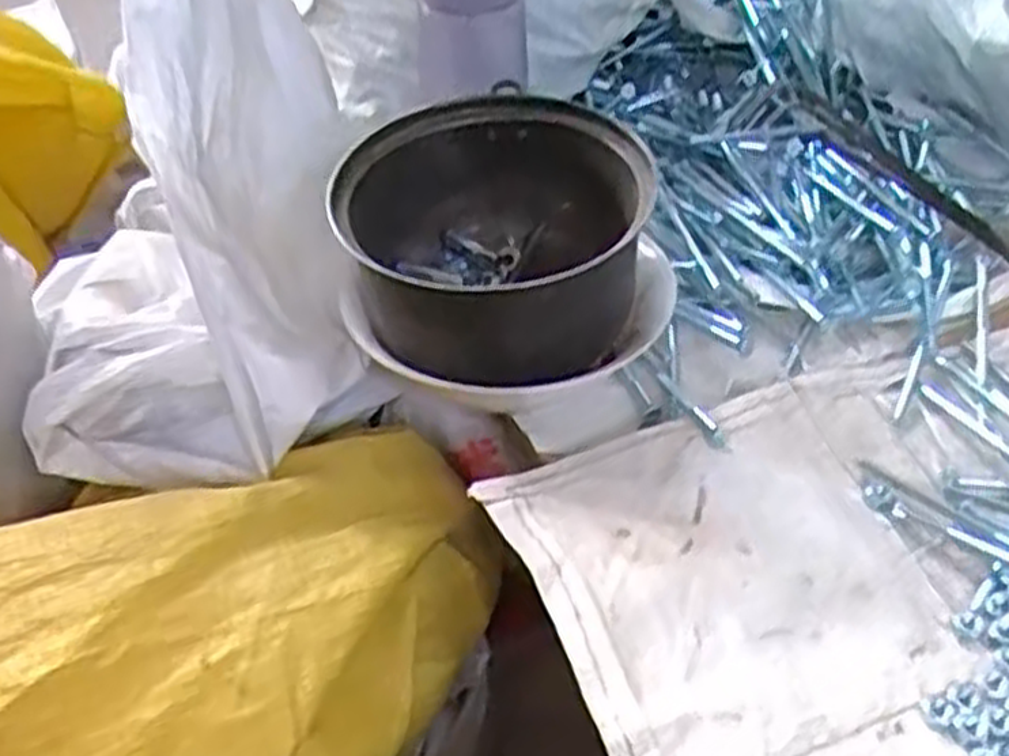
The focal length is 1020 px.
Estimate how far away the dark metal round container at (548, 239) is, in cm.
59.3
